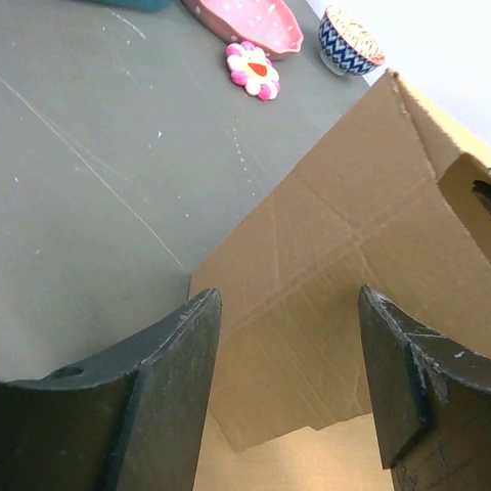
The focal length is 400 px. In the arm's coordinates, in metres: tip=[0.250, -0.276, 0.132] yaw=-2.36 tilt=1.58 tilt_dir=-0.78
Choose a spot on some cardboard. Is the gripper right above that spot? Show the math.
Cardboard: pixel (362, 247)
Where the gripper would land: (165, 392)
Offset right in the image: about 0.014 m
Offset up in the image: about 0.013 m
Image right, in the arm's axes = (cos(yaw), sin(yaw)) = (cos(-2.36), sin(-2.36)) = (-0.710, -0.704)
Image up, in the arm's axes = (-sin(yaw), cos(yaw)) = (0.704, -0.710)
Move = offset right * image right + offset up * image up = 0.014 * (-0.710, -0.704) + 0.013 * (0.704, -0.710) = (-0.001, -0.019) m
Target = tip + move = (0.250, -0.276) + (-0.001, -0.019) = (0.249, -0.295) m
Length of the move = sqrt((-0.001)^2 + (-0.019)^2) = 0.019 m
Lined up (within 0.02 m)? 0.019 < 0.02, so yes
